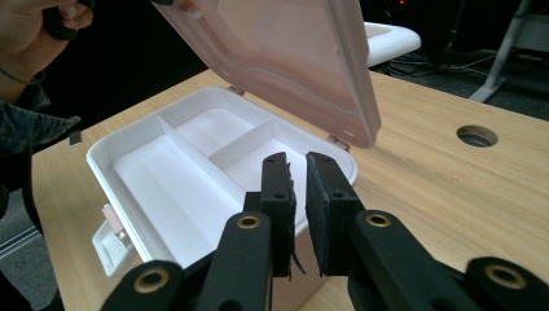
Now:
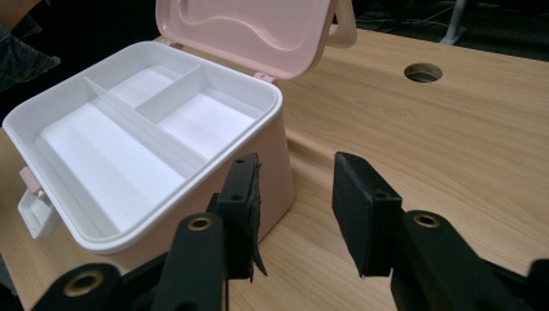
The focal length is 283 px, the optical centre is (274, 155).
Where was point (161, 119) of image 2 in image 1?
[227, 167]
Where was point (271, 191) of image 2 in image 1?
hidden
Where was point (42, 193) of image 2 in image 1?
[123, 235]
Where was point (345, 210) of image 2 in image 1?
on the gripper
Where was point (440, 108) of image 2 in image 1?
[497, 176]
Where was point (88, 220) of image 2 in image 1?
hidden
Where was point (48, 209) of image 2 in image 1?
[124, 250]
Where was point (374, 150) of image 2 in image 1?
[427, 214]
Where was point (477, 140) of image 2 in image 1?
[540, 218]
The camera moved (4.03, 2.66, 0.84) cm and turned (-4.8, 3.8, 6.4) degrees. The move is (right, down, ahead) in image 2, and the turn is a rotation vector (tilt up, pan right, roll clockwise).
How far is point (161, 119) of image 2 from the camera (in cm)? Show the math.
Same point in image 1: (227, 167)
Lens distortion: small
Corrected for the turn = (227, 167) rotated by (4.8, -3.8, -6.4) degrees = (208, 150)
Parallax in x = 208 - 161 = 47 px
Pixels from centre = 208 - 274 = -66 px
Depth = (focal length * move right - pixels from centre * move ahead) / parallax = (283 * 4.03 - (-66) * 0.84) / 47 = (1140.49 - (-55.44)) / 47 = 1195.93 / 47 = 25.4 cm
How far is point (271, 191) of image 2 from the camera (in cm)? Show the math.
Same point in image 1: hidden, so can't triangulate
Depth by eye ~ 24.1 cm
